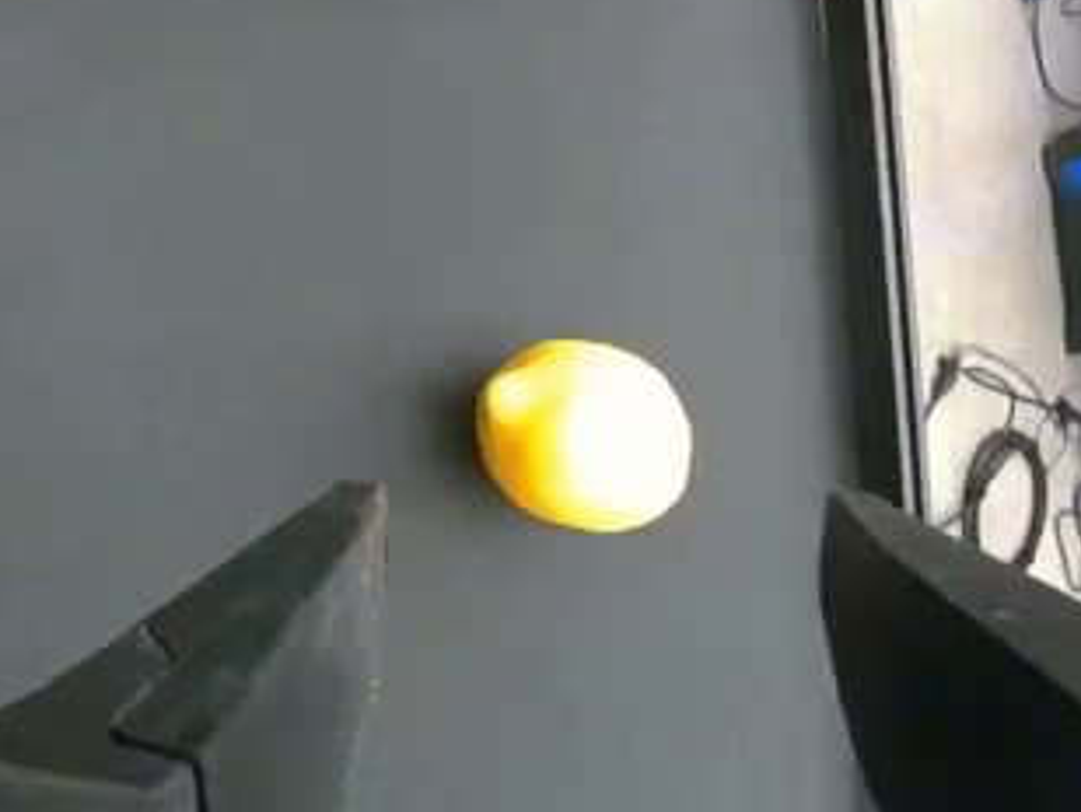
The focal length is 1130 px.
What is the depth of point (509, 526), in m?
0.343
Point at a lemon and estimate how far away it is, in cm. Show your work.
Position in the image: (582, 414)
Edges: (481, 435), (690, 435)
Apparent span = 690 - 481 = 209 px
Actual span ~ 6.2 cm
Depth = focal length * actual span / apparent span = 1130 * 6.2 / 209 = 33.5 cm
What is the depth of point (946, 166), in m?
2.069
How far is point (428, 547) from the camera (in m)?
0.325
